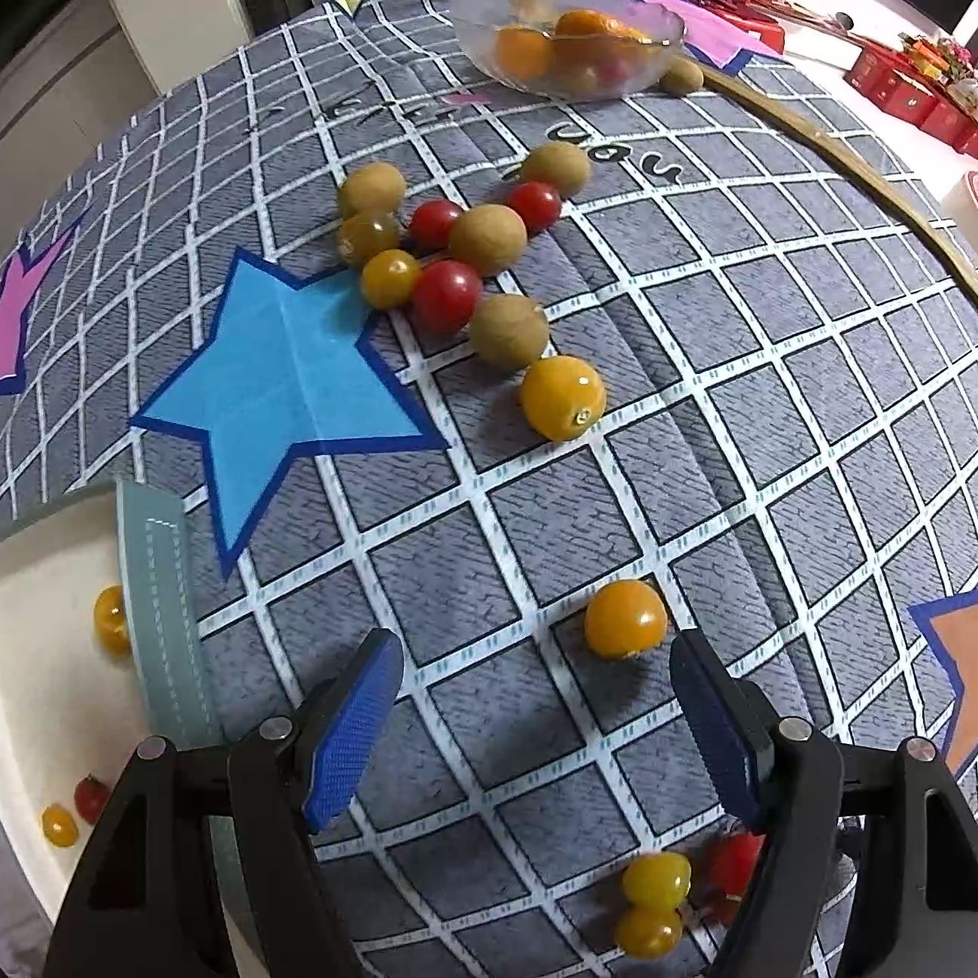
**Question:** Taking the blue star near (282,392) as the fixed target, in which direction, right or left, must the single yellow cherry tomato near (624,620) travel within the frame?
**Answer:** left

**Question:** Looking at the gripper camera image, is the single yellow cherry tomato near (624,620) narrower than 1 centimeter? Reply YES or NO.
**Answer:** NO

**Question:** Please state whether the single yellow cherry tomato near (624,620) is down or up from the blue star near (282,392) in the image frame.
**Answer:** down

